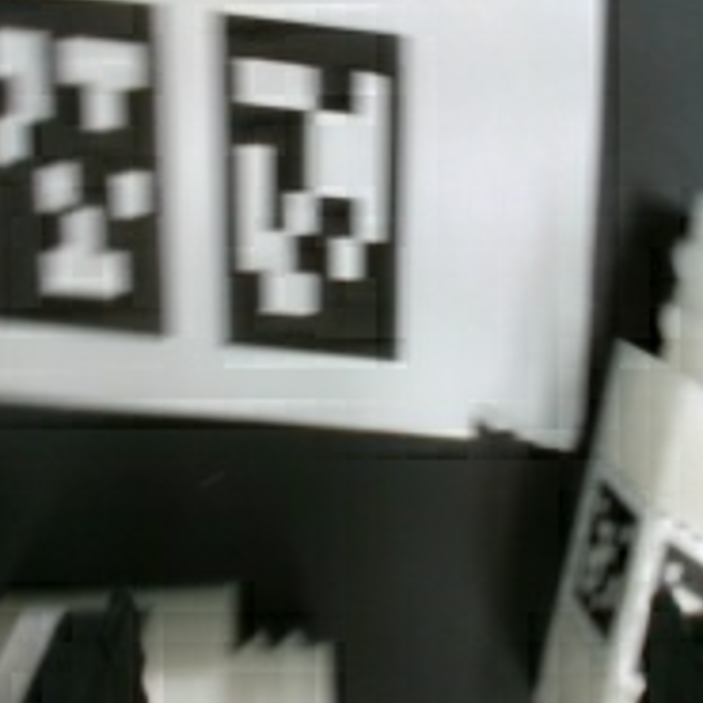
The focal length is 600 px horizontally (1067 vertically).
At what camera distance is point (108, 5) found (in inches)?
5.69

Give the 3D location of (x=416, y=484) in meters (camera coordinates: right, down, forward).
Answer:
(0.017, 0.020, 0.162)

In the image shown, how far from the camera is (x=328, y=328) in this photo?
0.156m

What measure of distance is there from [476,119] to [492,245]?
19 mm

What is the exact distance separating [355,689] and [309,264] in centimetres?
6.7

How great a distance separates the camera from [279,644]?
0.515ft

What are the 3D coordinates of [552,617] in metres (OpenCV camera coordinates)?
(0.055, 0.041, 0.166)

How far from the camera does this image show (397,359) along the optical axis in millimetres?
158

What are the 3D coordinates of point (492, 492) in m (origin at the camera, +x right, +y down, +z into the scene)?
(0.038, 0.021, 0.163)

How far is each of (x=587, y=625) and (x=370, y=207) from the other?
0.080 metres

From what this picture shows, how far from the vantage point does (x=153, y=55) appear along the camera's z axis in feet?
0.480

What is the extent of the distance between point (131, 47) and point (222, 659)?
86 millimetres

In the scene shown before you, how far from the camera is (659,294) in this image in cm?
16.0

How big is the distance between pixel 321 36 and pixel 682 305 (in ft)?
0.307

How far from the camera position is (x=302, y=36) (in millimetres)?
148

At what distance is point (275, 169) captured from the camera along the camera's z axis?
0.495ft

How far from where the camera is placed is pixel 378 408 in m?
0.159

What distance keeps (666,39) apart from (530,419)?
6.5cm
